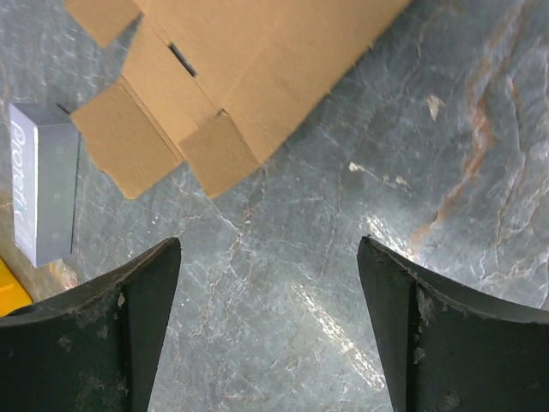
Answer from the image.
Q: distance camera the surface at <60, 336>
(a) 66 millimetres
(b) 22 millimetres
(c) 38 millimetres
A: (a)
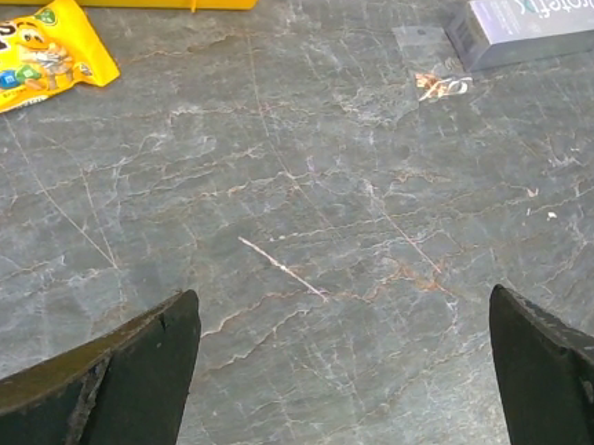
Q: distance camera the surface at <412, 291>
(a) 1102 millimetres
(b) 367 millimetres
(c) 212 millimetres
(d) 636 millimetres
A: (b)
